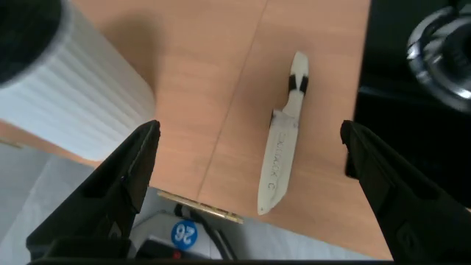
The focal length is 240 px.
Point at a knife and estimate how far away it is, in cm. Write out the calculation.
Position in the image: (284, 140)
Edge pixels: (268, 212), (298, 52)
Apparent span = √((298 - 268)² + (212 - 52)²) = 163 px
Physical span ≈ 27.7 cm
Distance = focal length × physical span / apparent span = 240 × 27.7 / 163 = 40.8 cm
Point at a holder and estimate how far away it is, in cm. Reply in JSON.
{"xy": [73, 96], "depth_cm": 26.8}
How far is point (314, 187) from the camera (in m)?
0.355
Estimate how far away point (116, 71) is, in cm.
31.9
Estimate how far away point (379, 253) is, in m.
0.320
